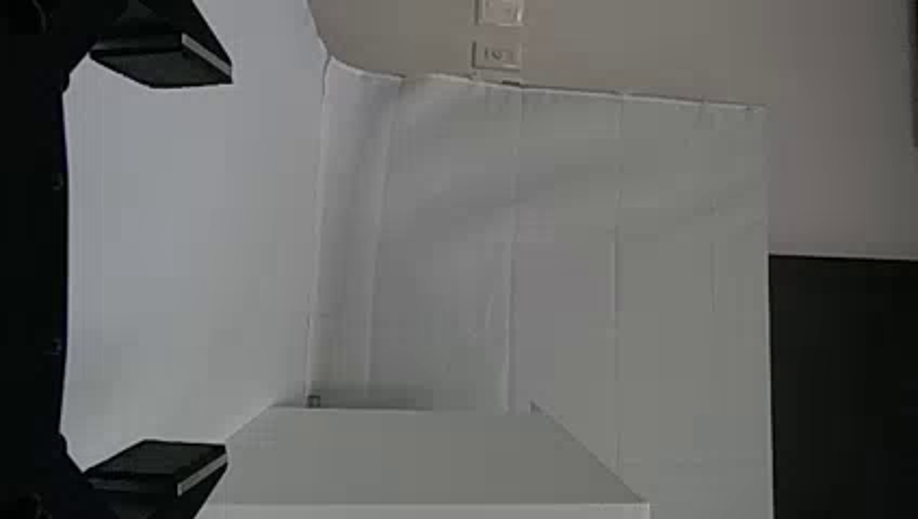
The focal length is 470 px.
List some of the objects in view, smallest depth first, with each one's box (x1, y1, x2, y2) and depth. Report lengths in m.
1. white backdrop sheet: [310, 63, 771, 519], 1.002 m
2. white wall outlet: [472, 41, 522, 71], 1.163 m

